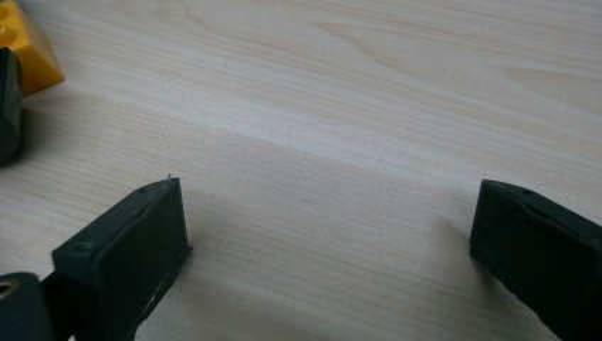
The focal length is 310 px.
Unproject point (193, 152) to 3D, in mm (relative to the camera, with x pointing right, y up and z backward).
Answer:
(-39, 6, -114)

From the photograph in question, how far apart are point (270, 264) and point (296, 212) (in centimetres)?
1.9

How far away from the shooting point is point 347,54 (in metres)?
0.137

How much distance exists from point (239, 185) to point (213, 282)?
0.106 ft

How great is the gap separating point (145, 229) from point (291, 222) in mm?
48

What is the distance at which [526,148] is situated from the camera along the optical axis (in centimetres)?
11.5

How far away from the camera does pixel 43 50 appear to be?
0.123m

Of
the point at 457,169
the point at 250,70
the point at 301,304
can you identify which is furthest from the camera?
the point at 250,70

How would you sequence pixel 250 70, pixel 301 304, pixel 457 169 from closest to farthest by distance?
pixel 301 304 < pixel 457 169 < pixel 250 70

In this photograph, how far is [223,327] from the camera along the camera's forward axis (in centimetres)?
8.7

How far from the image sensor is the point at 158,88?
128mm

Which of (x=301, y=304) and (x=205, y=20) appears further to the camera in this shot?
(x=205, y=20)

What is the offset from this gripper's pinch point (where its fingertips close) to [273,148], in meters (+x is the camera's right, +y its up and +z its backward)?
(-0.019, 0.015, -0.002)

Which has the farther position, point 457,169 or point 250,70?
point 250,70

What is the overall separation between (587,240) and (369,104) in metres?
0.082

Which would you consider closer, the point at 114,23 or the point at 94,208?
the point at 94,208

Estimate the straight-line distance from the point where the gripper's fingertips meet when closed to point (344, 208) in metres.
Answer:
0.012

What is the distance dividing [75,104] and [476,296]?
16.1 cm

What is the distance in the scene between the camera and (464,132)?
0.118 metres

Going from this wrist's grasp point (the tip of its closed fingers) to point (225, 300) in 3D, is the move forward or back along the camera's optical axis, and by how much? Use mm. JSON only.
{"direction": "back", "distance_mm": 22}

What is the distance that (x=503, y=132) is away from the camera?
11.8cm

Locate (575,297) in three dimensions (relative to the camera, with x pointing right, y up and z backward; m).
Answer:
(0.052, -0.024, -0.058)

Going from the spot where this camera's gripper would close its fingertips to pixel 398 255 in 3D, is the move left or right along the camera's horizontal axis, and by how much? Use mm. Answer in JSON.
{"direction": "right", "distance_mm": 22}

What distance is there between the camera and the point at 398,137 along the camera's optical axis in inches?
4.61

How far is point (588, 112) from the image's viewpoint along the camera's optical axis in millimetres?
123

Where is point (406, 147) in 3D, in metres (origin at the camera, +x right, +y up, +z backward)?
(0.040, 0.009, -0.115)

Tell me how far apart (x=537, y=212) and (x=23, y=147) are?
163mm
